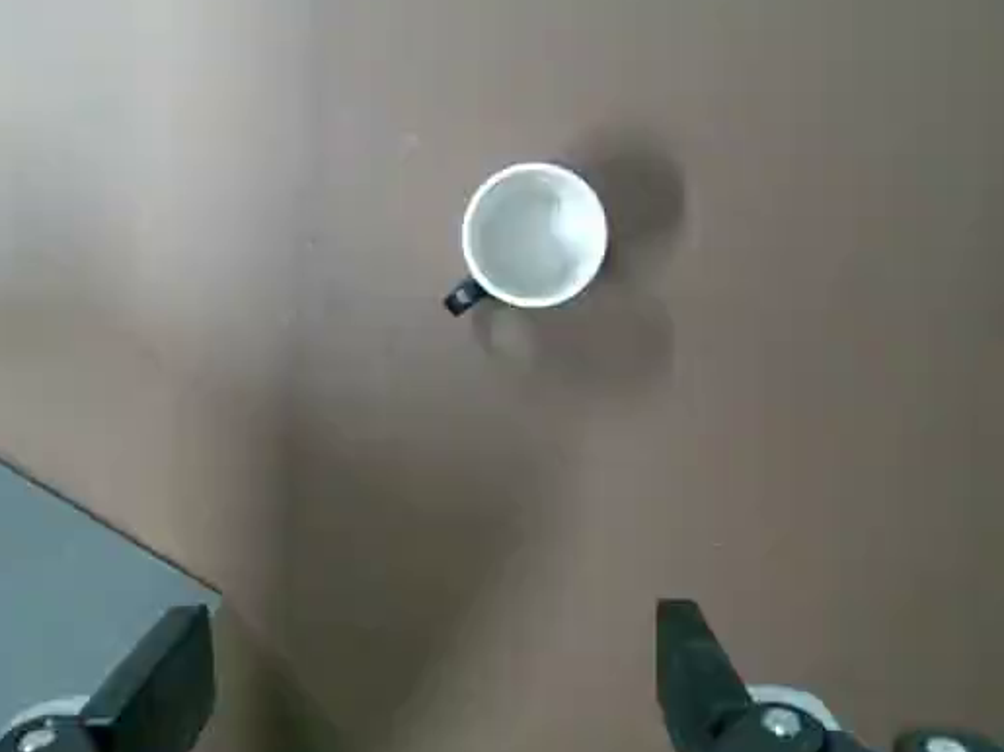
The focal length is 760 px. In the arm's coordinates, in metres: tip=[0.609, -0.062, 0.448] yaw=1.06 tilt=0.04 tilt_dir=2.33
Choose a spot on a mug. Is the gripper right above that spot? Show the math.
Mug: at (535, 234)
Spot straight below the gripper: (466, 371)
Gap right in the picture ≈ 0.053 m
Gap up in the picture ≈ 0.105 m
Picture right, in the arm's axes = (cos(yaw), sin(yaw)) = (cos(1.06), sin(1.06)) = (0.489, 0.872)
Picture up, in the arm's axes = (-sin(yaw), cos(yaw)) = (-0.872, 0.489)
Move = gap right · picture right + gap up · picture up = 0.053 · (0.489, 0.872) + 0.105 · (-0.872, 0.489) = (-0.066, 0.098) m
Goal = tip + move = (0.609, -0.062) + (-0.066, 0.098) = (0.543, 0.036) m
Distance to move = √((-0.066)² + 0.098²) = 0.118 m
Lined up (within 0.02 m)? 0.118 ≥ 0.02, so no
